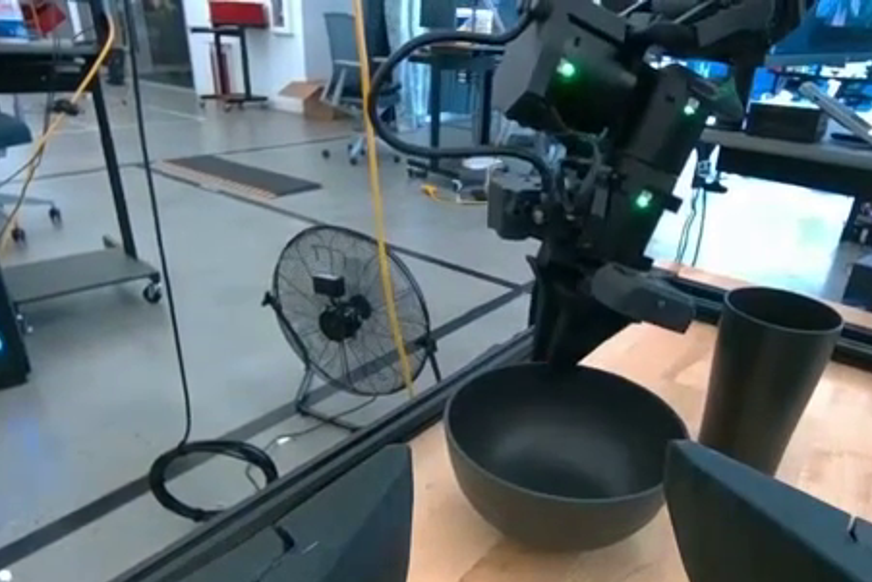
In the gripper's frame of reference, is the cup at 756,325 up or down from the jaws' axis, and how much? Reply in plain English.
Move 7 centimetres down.
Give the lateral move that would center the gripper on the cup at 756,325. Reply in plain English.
17 centimetres to the right, roughly.
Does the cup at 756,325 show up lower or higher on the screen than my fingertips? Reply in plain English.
The cup at 756,325 is higher in the photo.
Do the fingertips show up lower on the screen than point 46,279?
Yes.
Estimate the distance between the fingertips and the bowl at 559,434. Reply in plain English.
approx 35 centimetres
